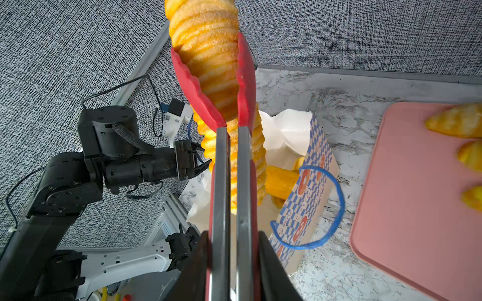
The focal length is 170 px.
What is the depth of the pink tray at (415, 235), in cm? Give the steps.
True span ~ 38.1 cm
Edges: (415, 103), (415, 288)
Span in the image = 288 - 103 = 185 px
Distance = focal length * true span / span in the image = 170 * 38.1 / 185 = 35.0 cm
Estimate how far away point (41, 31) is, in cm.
42.0
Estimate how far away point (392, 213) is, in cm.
36.9
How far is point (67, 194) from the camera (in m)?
0.227
